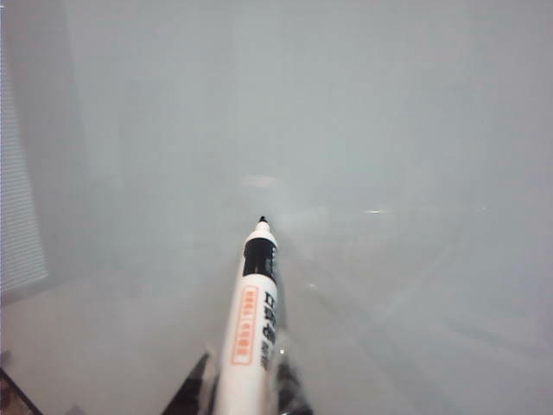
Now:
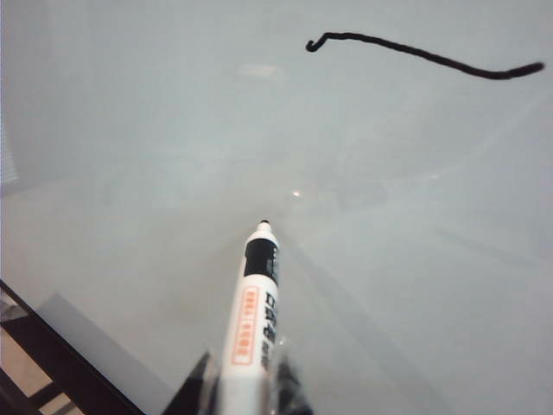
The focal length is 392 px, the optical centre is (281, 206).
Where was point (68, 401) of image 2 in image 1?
out of view
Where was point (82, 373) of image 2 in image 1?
out of view
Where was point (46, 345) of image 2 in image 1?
out of view
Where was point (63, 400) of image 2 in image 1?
out of view
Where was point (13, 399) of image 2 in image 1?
out of view
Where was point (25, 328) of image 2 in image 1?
out of view
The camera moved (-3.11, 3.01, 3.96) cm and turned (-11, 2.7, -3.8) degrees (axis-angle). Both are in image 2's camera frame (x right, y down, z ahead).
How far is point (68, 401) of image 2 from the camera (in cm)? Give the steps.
Same point in image 1: out of view, so can't triangulate
Depth ~ 43.1 cm
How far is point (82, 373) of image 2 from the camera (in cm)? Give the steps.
Same point in image 1: out of view, so can't triangulate
Depth ~ 46.2 cm
